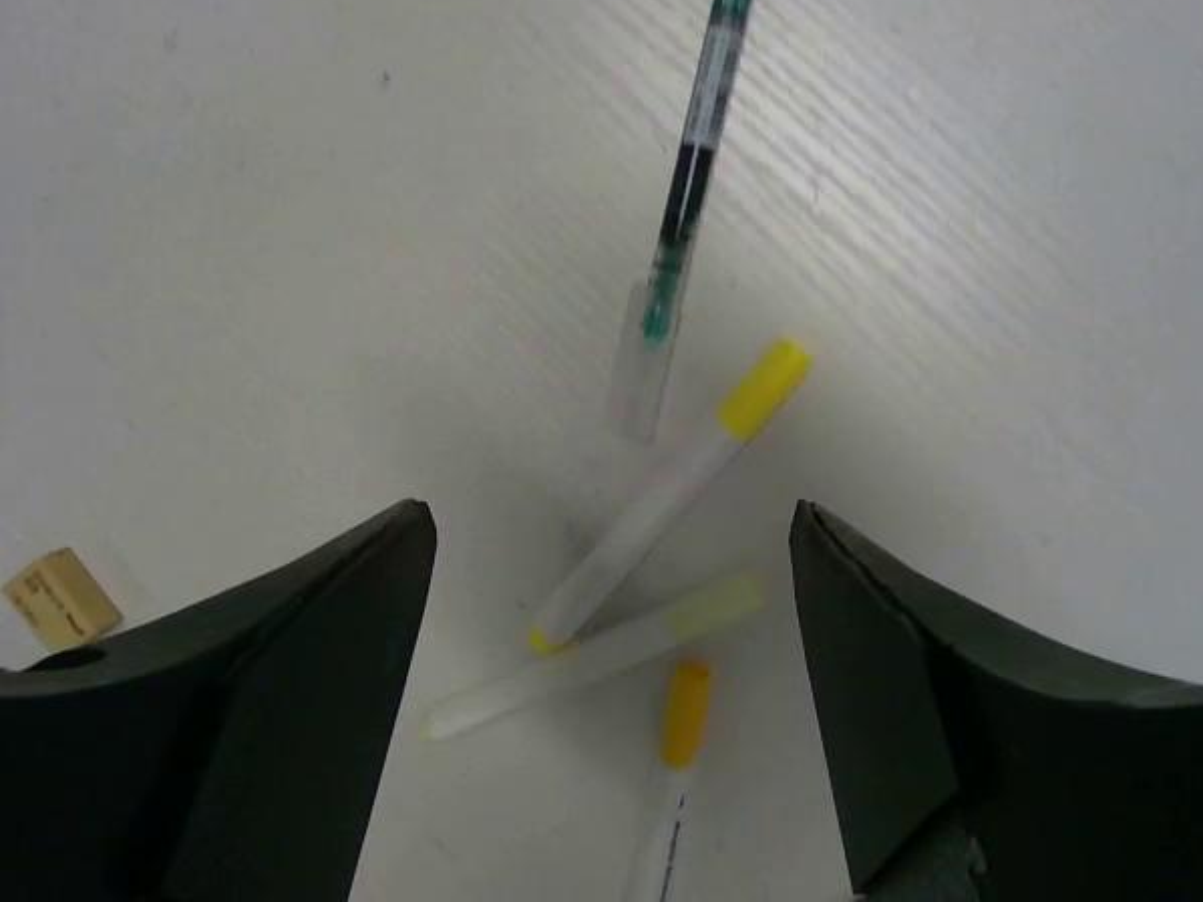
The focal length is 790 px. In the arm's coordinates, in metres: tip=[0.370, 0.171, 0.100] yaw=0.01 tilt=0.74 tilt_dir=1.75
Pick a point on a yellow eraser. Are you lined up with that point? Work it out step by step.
Yellow eraser: at (55, 590)
Where the gripper would land if it went straight down: (667, 441)
Gap right in the picture ≈ -0.210 m
Gap up in the picture ≈ -0.057 m
Picture right, in the arm's axes = (cos(yaw), sin(yaw)) = (cos(0.01), sin(0.01)) = (1.000, 0.010)
Picture up, in the arm's axes = (-sin(yaw), cos(yaw)) = (-0.010, 1.000)
Move = gap right · picture right + gap up · picture up = -0.210 · (1.000, 0.010) + (-0.057) · (-0.010, 1.000) = (-0.209, -0.059) m
Goal = tip + move = (0.370, 0.171) + (-0.209, -0.059) = (0.161, 0.112) m
Distance to move = √((-0.209)² + (-0.059)²) = 0.217 m
Lined up (within 0.02 m)? 0.217 ≥ 0.02, so no
